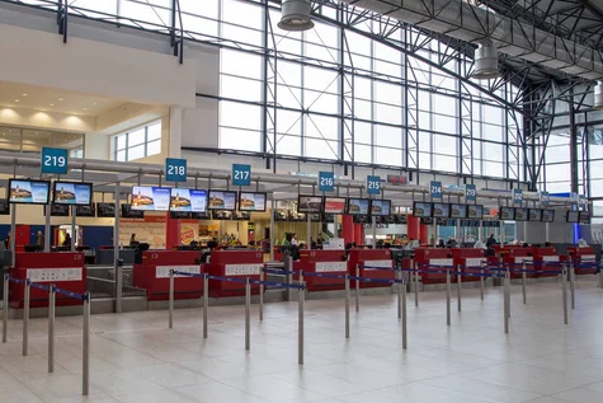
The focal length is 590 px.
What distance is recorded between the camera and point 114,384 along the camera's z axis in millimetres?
6260

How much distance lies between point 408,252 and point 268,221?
13853mm

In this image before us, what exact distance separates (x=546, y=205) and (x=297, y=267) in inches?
651

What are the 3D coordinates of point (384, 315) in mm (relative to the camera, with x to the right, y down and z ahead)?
(1696, 2352, 12221)

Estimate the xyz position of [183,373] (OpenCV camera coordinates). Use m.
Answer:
(-1.38, 2.00, 6.86)

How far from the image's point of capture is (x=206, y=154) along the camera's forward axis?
86.2 ft

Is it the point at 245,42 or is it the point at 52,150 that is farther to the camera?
the point at 245,42

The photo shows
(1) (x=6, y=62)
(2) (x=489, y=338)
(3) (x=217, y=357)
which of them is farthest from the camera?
(1) (x=6, y=62)

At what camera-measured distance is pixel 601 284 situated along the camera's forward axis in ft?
61.7

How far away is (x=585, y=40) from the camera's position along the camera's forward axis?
25.2m

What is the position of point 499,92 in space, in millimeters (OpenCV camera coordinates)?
(13153, -7269, 39297)

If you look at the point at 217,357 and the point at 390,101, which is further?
the point at 390,101

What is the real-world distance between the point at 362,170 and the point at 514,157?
45.5 ft

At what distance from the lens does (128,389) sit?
239 inches

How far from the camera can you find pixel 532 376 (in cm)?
686

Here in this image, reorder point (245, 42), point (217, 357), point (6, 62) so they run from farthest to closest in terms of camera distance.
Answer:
point (245, 42) > point (6, 62) > point (217, 357)

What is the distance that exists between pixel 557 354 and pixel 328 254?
8533mm

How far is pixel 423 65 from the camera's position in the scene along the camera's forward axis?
3498 cm

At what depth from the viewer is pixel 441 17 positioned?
1697 centimetres

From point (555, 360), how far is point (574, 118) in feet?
115

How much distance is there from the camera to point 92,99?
2352 cm

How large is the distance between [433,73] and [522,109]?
8546 mm

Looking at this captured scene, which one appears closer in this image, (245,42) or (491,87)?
(245,42)
